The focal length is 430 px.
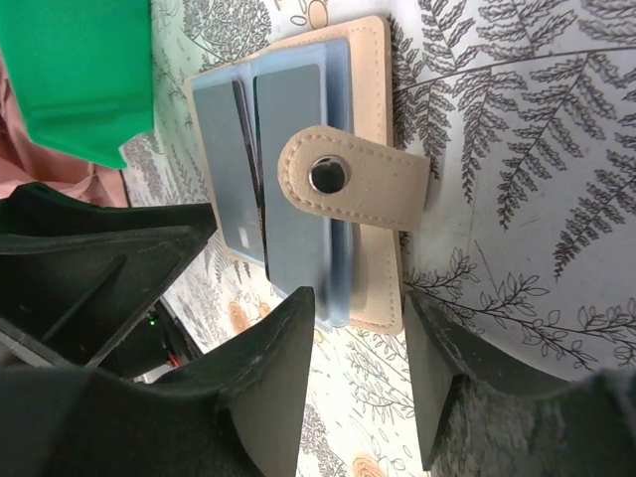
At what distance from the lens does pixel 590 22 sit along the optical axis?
0.080 meters

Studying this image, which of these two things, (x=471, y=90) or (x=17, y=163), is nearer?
(x=471, y=90)

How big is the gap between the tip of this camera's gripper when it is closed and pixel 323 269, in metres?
0.015

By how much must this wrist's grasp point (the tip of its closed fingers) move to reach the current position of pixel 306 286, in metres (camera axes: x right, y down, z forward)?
(-0.018, -0.003, 0.005)

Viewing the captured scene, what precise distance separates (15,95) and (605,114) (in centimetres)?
29.9

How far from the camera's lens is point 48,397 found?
3.4cm

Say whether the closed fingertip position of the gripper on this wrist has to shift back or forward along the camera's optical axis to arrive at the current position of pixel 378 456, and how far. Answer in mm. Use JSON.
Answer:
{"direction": "forward", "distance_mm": 59}

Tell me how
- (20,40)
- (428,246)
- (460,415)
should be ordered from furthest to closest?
(20,40) > (428,246) > (460,415)

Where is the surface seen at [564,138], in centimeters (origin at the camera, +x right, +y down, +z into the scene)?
(5.5, -2.2, 9.0)

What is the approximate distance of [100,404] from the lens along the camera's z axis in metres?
0.037

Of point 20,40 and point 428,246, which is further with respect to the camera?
point 20,40

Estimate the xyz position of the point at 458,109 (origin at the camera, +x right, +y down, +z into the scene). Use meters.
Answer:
(0.037, -0.034, 0.111)

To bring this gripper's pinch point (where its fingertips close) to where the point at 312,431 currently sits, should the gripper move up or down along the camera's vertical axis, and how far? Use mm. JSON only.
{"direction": "down", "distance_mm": 101}

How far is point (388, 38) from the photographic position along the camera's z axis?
0.121 m

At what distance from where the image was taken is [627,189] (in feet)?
0.270

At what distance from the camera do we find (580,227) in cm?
9.3

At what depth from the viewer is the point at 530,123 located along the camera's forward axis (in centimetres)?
9.6

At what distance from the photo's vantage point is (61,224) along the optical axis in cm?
26.5

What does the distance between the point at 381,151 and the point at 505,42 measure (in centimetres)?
3.9

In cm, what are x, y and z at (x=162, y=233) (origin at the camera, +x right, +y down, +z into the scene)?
(-7.1, -0.2, 20.5)

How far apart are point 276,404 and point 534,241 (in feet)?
0.239

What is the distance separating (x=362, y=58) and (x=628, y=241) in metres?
0.086

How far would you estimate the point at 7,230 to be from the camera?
244mm

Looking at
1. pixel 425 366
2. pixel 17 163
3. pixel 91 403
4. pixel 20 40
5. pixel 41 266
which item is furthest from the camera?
pixel 17 163

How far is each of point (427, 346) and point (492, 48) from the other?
7.1cm

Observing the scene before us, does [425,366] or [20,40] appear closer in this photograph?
[425,366]

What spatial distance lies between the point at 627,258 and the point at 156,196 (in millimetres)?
381
